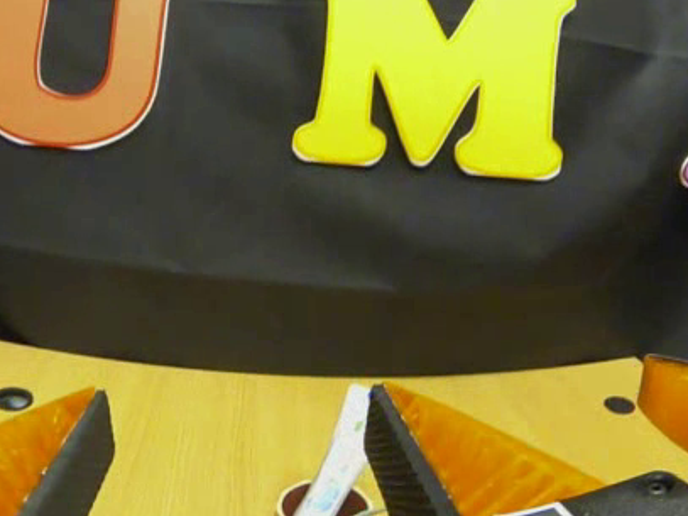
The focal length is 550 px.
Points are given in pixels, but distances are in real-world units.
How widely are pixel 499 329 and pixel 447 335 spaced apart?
80mm

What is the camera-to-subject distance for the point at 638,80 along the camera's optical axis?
63.5 cm

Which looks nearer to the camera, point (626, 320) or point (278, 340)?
point (278, 340)

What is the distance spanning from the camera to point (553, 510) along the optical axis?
8.3 centimetres

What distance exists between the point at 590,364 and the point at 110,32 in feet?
2.886

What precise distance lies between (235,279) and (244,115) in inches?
8.86

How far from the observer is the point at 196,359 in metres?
0.681

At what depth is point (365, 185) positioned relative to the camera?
25.46 inches

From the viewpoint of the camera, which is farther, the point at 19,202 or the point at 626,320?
the point at 626,320

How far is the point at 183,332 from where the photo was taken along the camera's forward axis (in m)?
0.664

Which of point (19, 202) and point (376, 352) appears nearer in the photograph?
point (19, 202)

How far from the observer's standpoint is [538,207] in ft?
2.259

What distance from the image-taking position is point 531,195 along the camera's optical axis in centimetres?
68.4

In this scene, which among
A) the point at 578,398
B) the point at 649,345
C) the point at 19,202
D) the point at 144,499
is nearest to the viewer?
the point at 144,499

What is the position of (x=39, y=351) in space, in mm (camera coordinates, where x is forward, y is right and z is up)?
(640, -401, -157)

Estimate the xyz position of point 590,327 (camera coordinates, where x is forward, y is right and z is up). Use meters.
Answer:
(0.770, 0.381, -0.131)

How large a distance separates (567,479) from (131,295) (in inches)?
24.38

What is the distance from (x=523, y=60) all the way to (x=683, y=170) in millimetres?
316

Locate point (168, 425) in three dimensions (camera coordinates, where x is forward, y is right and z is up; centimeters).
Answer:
(56.7, -18.9, -22.2)

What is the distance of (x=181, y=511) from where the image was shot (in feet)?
1.457

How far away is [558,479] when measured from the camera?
101mm

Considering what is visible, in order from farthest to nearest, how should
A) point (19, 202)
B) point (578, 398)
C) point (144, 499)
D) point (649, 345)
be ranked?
1. point (649, 345)
2. point (578, 398)
3. point (19, 202)
4. point (144, 499)

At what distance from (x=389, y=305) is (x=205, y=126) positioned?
1.128 feet
